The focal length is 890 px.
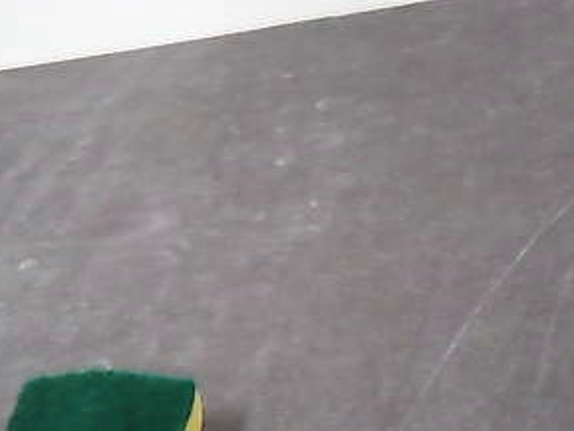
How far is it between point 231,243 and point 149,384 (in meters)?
0.156

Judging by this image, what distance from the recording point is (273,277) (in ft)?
1.378

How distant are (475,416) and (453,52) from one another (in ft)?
1.236

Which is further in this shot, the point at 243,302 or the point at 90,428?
the point at 243,302

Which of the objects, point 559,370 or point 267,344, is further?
point 267,344

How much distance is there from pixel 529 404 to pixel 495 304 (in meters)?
0.063

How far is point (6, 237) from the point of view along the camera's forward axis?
51.2 centimetres

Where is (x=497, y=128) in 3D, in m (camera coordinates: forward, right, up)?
(0.516, 0.118, 0.048)

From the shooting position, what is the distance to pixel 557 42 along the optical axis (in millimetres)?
616

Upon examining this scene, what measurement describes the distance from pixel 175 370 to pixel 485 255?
0.147 metres

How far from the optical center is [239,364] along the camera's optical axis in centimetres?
36.4

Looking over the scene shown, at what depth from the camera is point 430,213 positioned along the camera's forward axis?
1.463ft

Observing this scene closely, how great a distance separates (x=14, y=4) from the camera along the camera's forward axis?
80.2cm

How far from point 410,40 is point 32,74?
13.12 inches

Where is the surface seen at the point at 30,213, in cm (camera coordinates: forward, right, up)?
(53.8, -15.4, 0.1)

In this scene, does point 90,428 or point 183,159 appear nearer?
point 90,428

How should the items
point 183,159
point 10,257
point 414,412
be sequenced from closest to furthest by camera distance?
point 414,412
point 10,257
point 183,159

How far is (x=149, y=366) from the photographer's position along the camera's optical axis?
374 millimetres

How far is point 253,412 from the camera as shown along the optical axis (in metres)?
0.336

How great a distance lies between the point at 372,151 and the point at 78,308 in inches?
7.63

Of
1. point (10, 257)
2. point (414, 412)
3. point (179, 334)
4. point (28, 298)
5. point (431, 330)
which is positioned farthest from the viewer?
point (10, 257)

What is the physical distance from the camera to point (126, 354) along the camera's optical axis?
38.7 centimetres

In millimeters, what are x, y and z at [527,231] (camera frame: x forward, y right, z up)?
(414, 109, -8)
